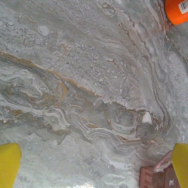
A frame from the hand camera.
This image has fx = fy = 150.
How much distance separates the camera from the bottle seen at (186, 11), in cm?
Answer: 23.7cm
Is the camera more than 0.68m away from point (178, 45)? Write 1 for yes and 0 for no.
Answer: 0
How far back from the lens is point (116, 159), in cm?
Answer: 19.6cm
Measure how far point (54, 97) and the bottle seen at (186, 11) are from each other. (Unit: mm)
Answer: 240mm
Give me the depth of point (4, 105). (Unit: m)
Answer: 0.135m
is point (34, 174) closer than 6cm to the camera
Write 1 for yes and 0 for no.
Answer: 0
